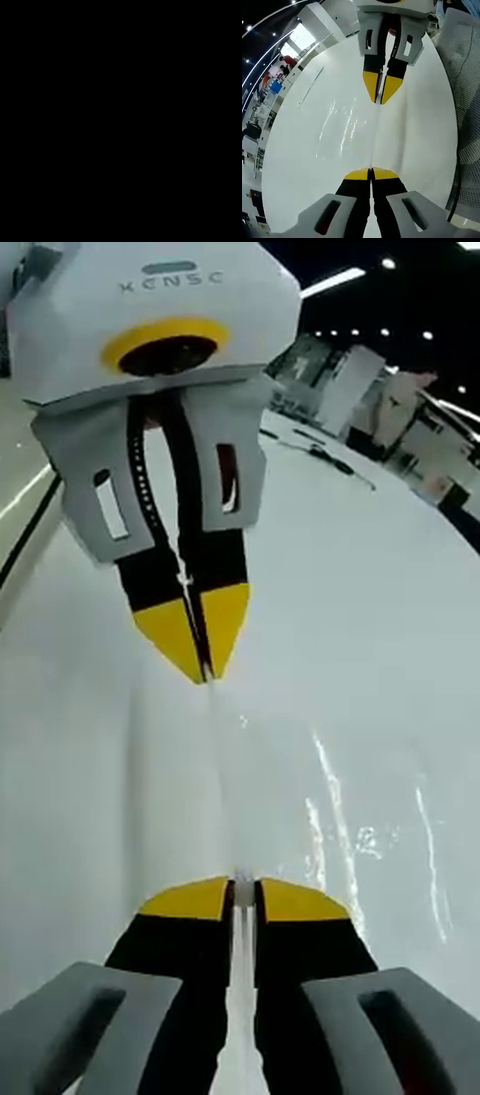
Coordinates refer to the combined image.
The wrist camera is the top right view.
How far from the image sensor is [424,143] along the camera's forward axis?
148 millimetres

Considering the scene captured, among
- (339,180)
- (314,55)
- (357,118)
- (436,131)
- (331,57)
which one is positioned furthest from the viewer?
(314,55)

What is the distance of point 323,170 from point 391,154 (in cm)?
17.1

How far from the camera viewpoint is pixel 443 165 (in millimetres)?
115

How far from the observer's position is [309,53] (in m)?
2.373

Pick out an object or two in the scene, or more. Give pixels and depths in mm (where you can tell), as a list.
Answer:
- clear plastic zip bag (348, 126)
- white table (291, 173): 289 mm

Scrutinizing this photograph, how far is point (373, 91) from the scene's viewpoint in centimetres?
14.5

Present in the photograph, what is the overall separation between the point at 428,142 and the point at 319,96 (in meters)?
0.398

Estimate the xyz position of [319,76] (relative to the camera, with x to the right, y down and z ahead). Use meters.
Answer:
(-0.233, -0.234, 0.520)

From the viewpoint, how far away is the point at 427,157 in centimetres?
13.6

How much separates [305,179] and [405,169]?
10.93 inches

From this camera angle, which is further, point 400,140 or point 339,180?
point 339,180

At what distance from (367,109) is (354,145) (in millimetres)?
87

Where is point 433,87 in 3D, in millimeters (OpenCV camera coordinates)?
(154, -67, 178)

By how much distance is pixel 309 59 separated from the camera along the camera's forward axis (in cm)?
251.7

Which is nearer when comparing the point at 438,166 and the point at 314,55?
the point at 438,166

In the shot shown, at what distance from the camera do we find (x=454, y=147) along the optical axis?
0.378ft

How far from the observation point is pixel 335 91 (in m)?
0.346
